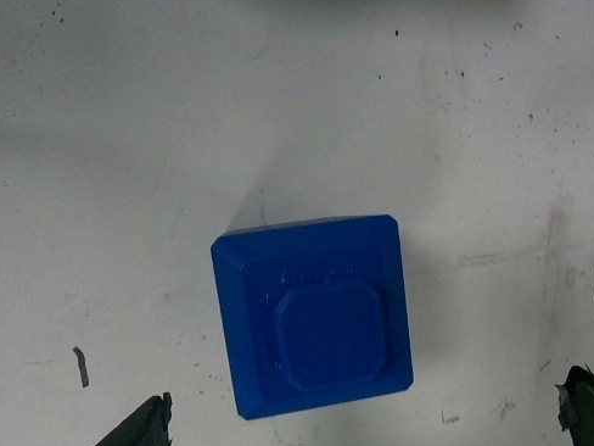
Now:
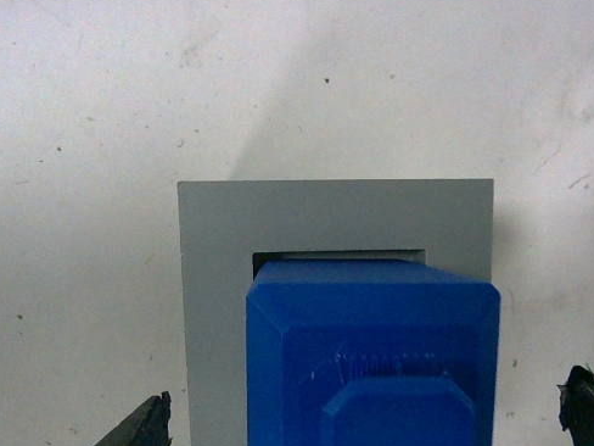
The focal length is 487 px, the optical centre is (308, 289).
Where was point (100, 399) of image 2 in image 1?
out of view
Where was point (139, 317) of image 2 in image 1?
out of view
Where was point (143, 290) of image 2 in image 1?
out of view
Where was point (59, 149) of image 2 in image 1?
out of view
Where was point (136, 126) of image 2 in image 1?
out of view
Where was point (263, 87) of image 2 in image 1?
out of view
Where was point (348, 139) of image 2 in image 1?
out of view
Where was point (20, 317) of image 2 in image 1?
out of view
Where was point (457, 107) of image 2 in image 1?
out of view
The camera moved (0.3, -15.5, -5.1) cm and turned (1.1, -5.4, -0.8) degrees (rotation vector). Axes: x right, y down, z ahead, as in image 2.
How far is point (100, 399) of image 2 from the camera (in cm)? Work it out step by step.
Same point in image 1: out of view, so can't triangulate
Depth ≈ 20.9 cm
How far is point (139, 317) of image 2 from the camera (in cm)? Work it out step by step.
Same point in image 1: out of view, so can't triangulate
Depth ≈ 20.6 cm
